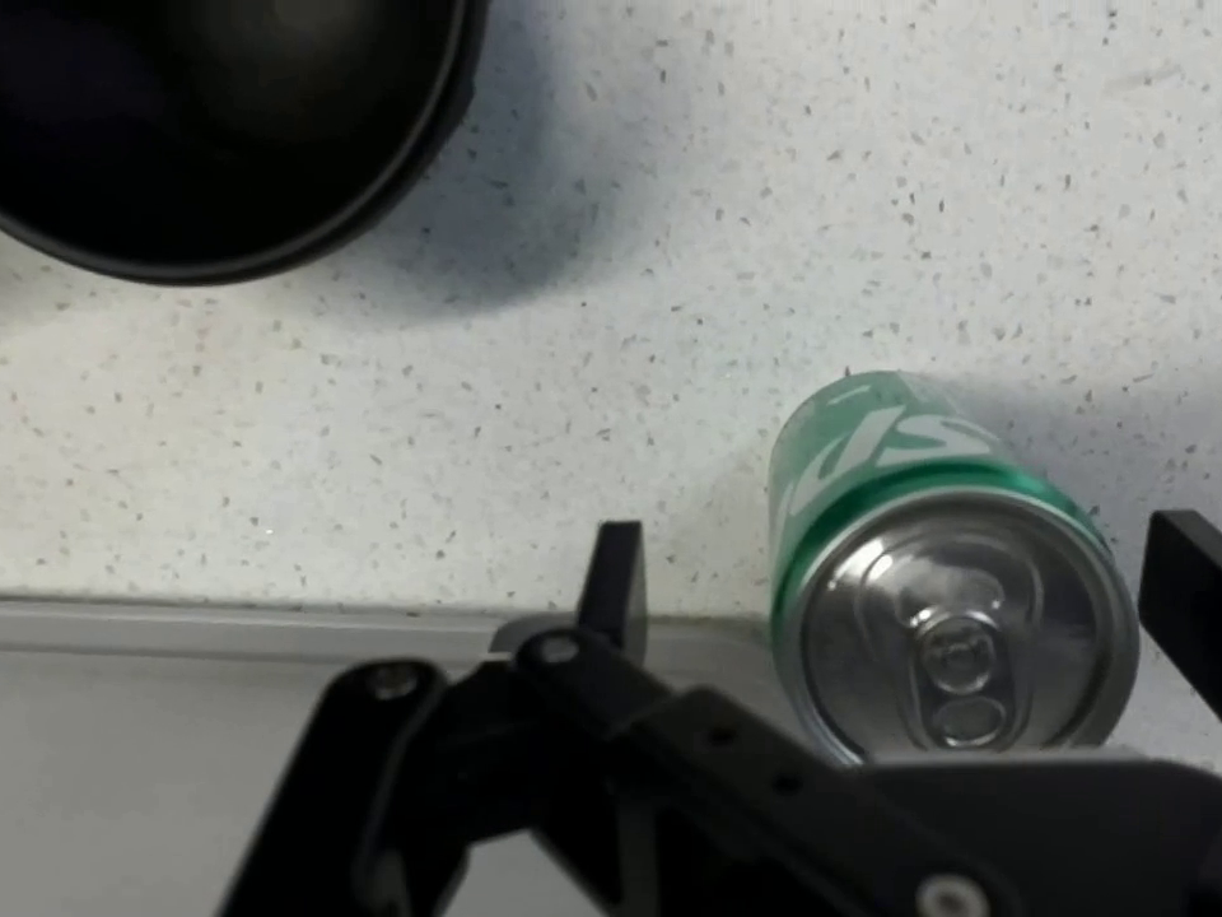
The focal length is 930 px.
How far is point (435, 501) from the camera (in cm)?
24.7
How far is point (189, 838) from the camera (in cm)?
27.0
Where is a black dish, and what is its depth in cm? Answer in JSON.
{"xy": [182, 138], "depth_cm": 20.0}
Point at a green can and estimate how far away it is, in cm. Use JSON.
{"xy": [957, 638], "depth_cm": 14.0}
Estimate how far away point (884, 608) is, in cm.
14.1
